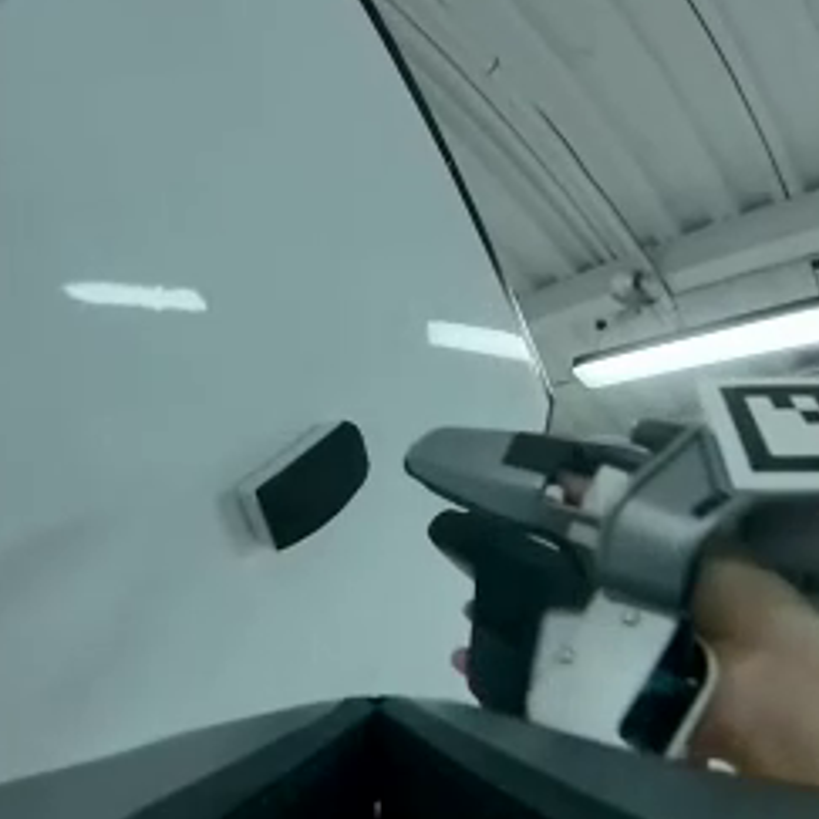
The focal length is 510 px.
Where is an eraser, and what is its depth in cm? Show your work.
Position in the image: (308, 490)
Edge pixels: (284, 451), (333, 516)
Apparent size = √((333 − 284)² + (516 − 451)²) = 81 px
True size ≈ 5.9 cm
Distance from the camera = focal length × true size ÷ apparent size = 510 × 5.9 ÷ 81 = 37.1 cm
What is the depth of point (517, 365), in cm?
74.1
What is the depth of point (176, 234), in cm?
27.3
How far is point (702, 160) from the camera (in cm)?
133.9
